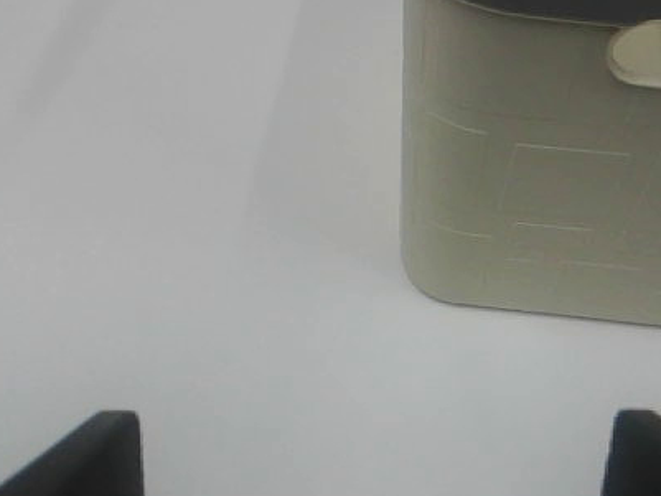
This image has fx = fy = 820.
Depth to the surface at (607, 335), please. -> 40.9 cm
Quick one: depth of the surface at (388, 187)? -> 47.1 cm
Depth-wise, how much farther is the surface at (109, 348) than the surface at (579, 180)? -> 7.2 cm
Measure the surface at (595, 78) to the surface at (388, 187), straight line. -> 19.2 cm
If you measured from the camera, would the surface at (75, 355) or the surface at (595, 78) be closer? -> The surface at (595, 78)
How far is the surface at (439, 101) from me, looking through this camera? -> 32.1 cm
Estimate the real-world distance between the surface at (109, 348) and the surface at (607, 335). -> 24.6 cm
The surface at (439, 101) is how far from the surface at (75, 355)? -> 21.3 cm
